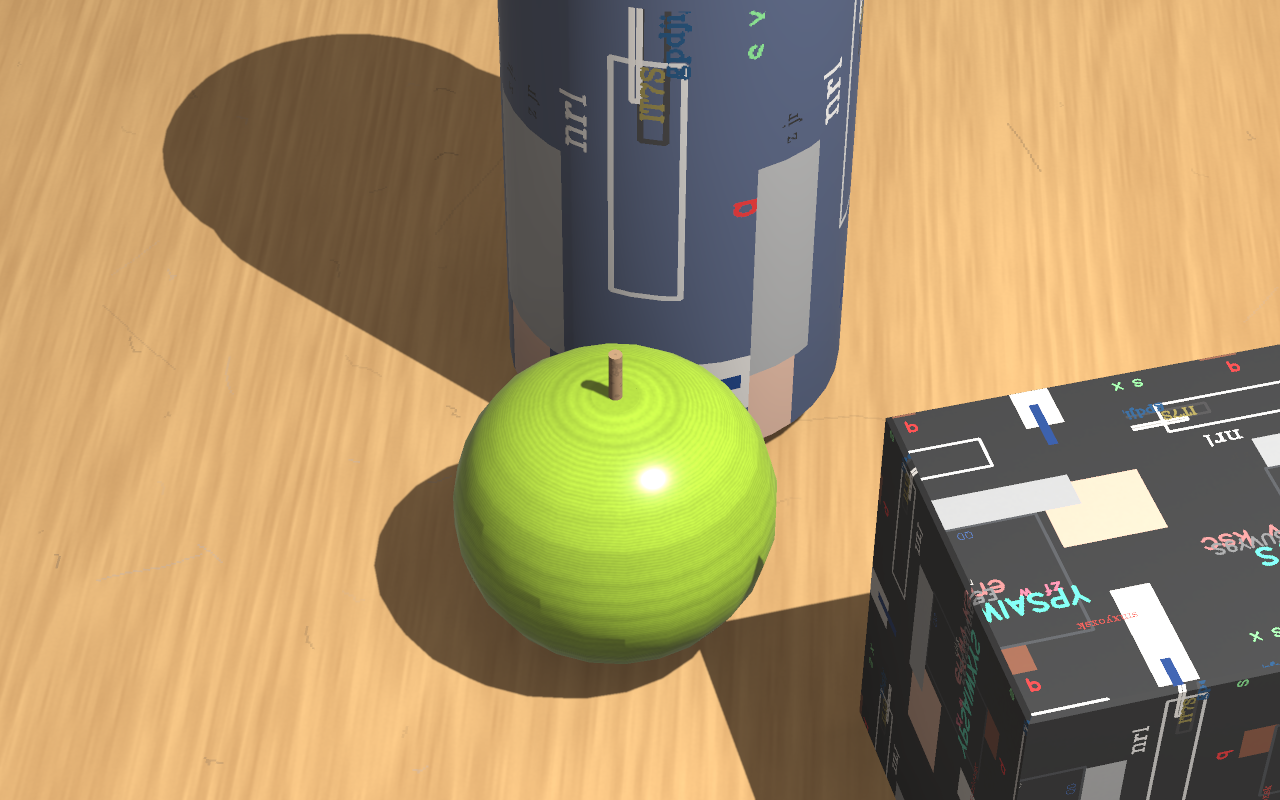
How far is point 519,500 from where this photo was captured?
0.51m

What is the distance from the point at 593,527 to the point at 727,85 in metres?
0.08

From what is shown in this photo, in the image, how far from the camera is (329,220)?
25.06 inches

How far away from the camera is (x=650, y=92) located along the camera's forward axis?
0.51m

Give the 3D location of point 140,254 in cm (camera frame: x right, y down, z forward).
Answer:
(-10.8, -3.2, 62.8)

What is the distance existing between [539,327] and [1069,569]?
0.488ft

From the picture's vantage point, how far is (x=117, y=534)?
22.40 inches

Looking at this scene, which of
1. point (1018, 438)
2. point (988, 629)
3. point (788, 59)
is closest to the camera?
point (988, 629)

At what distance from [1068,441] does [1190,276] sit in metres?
0.16

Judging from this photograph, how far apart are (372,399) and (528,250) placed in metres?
0.06

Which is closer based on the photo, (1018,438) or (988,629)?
(988,629)

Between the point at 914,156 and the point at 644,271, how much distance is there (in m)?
0.13

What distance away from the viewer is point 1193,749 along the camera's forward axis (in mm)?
452

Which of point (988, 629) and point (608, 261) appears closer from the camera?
point (988, 629)

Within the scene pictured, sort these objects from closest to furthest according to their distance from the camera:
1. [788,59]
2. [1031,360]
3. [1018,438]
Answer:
[1018,438] → [788,59] → [1031,360]

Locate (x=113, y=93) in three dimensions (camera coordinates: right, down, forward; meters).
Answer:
(-0.121, -0.071, 0.668)

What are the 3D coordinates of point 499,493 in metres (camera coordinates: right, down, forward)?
(-0.025, 0.017, 0.516)

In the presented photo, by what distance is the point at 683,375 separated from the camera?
0.53 metres

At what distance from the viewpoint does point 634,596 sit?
512 millimetres

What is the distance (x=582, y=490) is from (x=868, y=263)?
0.14 metres

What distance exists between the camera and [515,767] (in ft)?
1.73

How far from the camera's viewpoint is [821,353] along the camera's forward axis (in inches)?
22.84

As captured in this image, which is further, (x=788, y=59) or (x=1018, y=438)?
(x=788, y=59)
